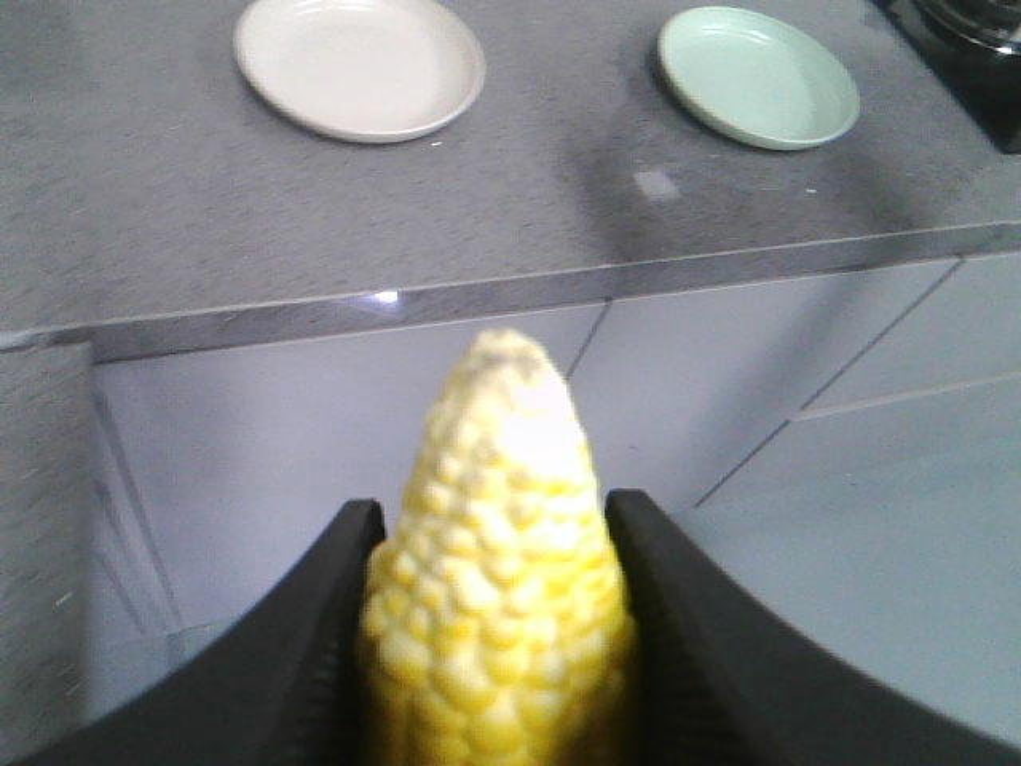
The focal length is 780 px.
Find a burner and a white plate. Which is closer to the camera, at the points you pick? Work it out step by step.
Burner: pixel (980, 72), depth: about 88.1 cm
White plate: pixel (359, 71), depth: about 67.4 cm
Depths: 67.4 < 88.1
Closer to the camera: white plate
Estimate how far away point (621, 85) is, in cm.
74.5
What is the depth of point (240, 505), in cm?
78.0
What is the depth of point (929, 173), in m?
0.76
